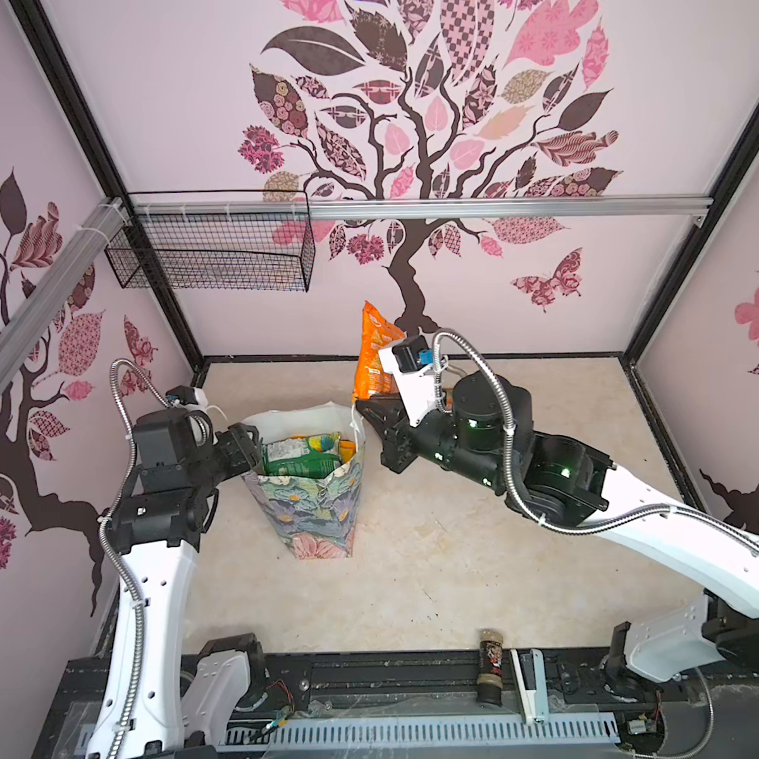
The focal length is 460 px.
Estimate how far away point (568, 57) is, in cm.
75.9
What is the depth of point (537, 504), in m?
0.424
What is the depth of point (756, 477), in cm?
86.2
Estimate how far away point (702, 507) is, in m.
1.012
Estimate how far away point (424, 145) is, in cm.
86.6
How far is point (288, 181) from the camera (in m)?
0.912
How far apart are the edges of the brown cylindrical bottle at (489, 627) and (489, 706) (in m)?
0.113
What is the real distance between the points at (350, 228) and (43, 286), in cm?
56.6
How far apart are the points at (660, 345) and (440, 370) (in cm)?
98.6
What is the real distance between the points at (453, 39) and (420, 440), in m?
0.670
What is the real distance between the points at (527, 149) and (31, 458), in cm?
100.7
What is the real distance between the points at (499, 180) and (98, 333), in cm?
83.7
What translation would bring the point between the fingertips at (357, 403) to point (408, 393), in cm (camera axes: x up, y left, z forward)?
1.1, -6.2, -9.2
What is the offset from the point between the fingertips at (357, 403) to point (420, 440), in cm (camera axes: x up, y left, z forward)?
-4.0, -7.7, -7.9
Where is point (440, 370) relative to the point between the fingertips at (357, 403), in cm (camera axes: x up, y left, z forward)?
3.4, -9.5, -11.2
